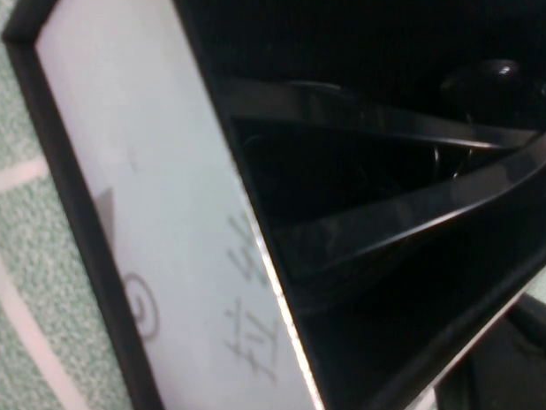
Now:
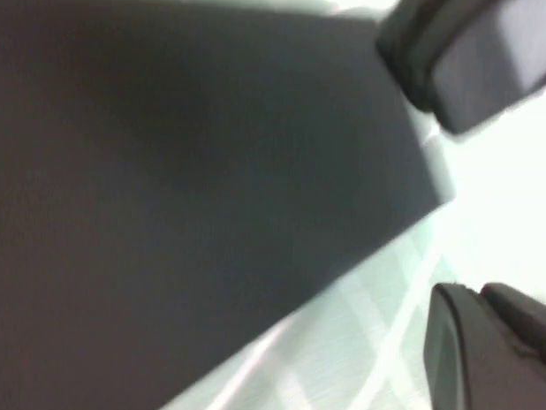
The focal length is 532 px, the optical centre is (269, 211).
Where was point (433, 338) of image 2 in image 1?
on the gripper
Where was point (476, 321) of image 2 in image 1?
on the gripper
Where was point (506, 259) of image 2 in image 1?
out of view
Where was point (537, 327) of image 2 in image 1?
on the gripper
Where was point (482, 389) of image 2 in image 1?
on the gripper
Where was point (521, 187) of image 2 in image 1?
out of view
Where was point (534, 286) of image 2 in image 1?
out of view
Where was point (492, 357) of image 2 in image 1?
on the gripper
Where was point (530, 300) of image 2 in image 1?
on the gripper
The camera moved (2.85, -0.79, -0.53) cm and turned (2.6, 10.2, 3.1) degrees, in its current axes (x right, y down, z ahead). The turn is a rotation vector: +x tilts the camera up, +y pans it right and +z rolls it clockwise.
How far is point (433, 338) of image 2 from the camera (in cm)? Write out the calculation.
In image 1: it moves with the camera, so can't triangulate
Depth: about 11.5 cm
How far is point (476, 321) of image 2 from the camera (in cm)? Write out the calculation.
In image 1: it moves with the camera, so can't triangulate
Depth: about 9.1 cm
